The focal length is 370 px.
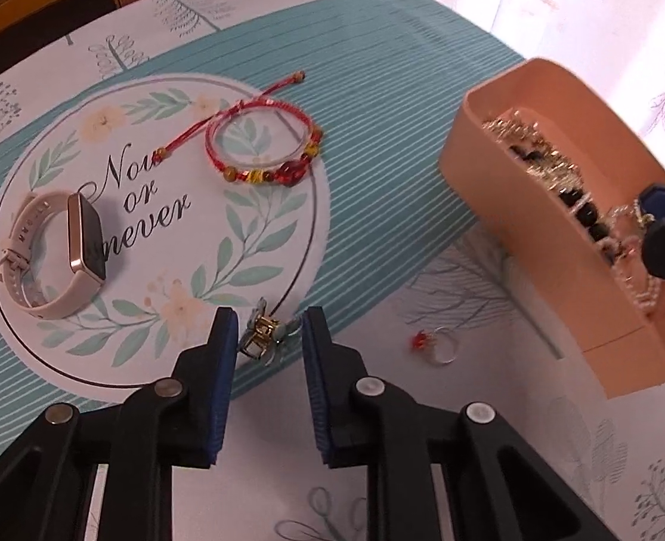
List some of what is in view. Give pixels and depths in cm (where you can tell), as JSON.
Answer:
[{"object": "beige smartwatch", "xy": [54, 254], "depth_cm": 15.0}, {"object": "red stone", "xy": [436, 347], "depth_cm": 15.8}, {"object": "small gold trinket", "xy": [260, 335], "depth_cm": 13.0}, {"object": "red beaded bracelet", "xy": [263, 147]}, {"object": "box", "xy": [507, 200], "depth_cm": 16.2}]

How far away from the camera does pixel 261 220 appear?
0.564ft

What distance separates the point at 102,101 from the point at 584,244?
11.51 inches

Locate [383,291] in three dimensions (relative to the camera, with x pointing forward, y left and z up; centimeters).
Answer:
(16.5, -2.3, -1.0)

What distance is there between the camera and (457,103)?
223 millimetres

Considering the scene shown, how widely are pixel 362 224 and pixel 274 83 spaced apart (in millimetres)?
108

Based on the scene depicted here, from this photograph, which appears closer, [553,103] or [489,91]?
[489,91]

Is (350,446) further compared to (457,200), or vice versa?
(457,200)

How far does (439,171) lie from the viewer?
0.195 metres

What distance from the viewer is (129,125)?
18.7 centimetres

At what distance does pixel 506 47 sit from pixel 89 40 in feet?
1.262

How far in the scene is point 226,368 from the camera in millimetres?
96

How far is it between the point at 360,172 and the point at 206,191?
82 mm

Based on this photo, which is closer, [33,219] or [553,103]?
[33,219]

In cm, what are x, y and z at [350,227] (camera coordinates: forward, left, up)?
(17.6, -0.9, 2.0)

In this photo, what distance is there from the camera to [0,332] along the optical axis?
0.129 m

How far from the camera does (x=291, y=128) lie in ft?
0.645

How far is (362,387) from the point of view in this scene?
0.280ft
